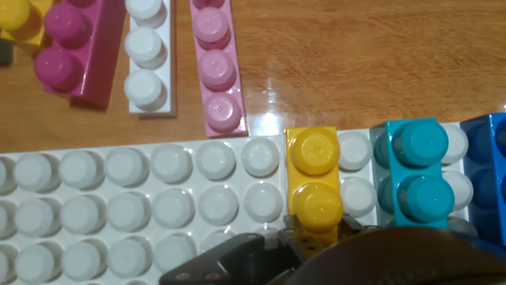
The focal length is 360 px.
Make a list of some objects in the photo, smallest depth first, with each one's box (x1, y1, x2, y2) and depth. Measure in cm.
- blue toy brick: [375, 118, 455, 228]; 20.8 cm
- blue toy brick: [461, 113, 506, 245]; 22.7 cm
- white toy brick: [338, 129, 378, 226]; 24.2 cm
- white toy brick: [0, 135, 287, 285]; 24.7 cm
- white toy brick: [124, 0, 176, 116]; 25.3 cm
- magenta toy brick: [35, 0, 126, 108]; 25.5 cm
- magenta toy brick: [190, 0, 247, 138]; 26.3 cm

